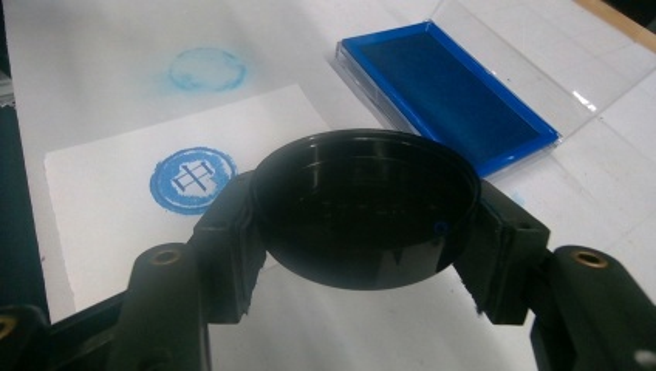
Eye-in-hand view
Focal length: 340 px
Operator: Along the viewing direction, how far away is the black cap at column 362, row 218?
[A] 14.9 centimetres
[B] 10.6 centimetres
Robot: B
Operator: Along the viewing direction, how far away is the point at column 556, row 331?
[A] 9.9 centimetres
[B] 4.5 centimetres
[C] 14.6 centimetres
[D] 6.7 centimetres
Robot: D
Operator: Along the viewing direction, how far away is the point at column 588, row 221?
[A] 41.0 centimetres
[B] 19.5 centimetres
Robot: B
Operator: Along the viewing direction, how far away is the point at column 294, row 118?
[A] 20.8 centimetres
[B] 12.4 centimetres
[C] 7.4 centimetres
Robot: A
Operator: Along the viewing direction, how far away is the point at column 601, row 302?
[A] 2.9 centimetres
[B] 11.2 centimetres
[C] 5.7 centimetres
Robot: C
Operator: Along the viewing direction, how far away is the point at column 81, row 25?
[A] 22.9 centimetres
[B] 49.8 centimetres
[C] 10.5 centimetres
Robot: A
